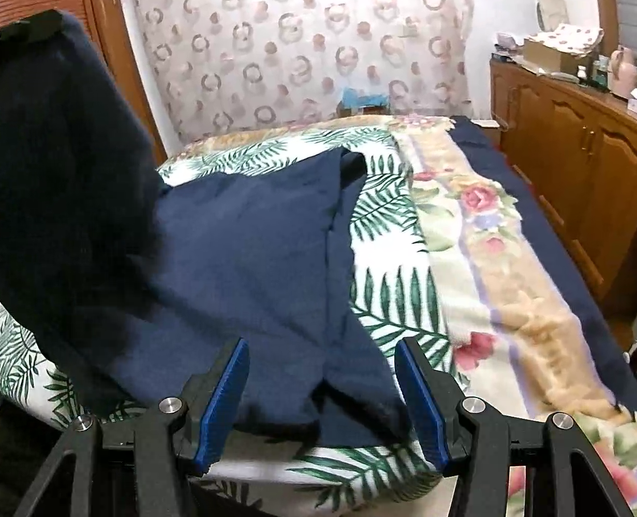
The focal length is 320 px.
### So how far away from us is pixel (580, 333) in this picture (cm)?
39.7 cm.

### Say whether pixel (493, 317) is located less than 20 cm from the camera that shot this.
No.

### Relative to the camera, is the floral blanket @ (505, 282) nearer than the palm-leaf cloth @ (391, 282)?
No.

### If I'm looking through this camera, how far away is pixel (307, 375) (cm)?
15.5 cm.

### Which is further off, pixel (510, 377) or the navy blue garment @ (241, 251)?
Pixel (510, 377).

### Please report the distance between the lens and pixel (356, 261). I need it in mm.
235 mm.

